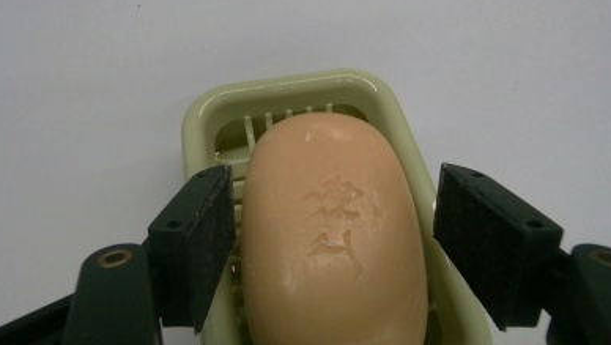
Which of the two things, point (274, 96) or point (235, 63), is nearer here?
point (274, 96)

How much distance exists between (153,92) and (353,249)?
137 mm

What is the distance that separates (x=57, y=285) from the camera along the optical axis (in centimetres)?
12.8

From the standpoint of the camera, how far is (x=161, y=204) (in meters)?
0.143

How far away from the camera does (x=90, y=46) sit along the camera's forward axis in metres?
0.173

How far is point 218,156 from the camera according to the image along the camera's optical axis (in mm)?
145

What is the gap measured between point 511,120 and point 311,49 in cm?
10.9

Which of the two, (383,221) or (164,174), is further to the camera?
(164,174)

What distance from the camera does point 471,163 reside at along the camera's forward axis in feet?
0.532

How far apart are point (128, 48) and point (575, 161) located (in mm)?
231

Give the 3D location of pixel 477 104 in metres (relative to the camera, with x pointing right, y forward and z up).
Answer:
(0.088, 0.176, 0.035)

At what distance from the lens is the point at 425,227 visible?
0.329ft

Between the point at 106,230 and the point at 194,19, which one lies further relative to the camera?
the point at 194,19

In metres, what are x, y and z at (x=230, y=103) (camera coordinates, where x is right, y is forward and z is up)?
(-0.029, 0.131, 0.027)

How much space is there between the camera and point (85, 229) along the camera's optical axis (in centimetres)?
13.7

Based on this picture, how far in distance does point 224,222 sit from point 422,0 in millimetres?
189

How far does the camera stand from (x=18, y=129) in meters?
0.152
